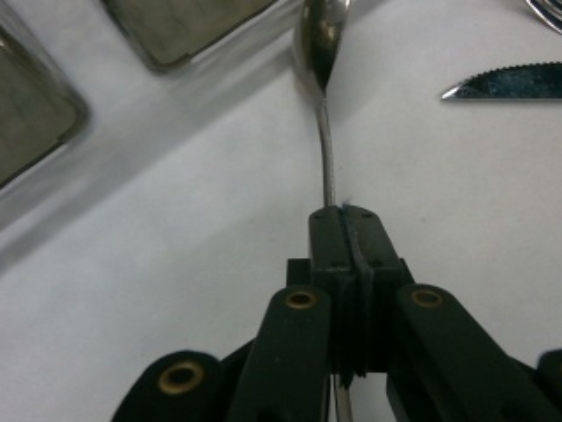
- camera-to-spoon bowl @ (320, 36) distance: 11cm.
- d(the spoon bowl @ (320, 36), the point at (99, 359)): 12cm.
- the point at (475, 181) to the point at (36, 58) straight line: 14cm.
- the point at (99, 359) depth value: 12cm.
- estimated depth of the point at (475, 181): 13cm.
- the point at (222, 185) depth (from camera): 13cm.
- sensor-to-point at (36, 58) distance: 11cm.
